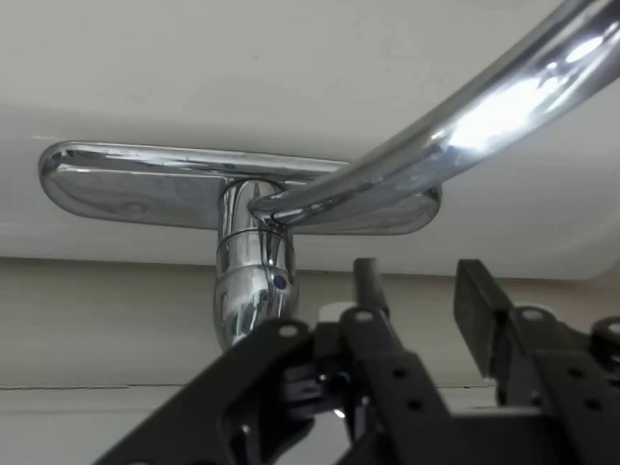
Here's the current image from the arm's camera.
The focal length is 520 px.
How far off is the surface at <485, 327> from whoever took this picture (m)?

approx. 0.141 metres

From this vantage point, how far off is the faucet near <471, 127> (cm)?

approx. 15.4 centimetres

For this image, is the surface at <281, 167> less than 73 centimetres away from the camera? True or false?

true

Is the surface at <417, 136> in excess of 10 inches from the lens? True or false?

false

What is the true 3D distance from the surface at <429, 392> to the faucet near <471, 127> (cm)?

approx. 9.2 centimetres

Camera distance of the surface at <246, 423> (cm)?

approx. 9.7 centimetres

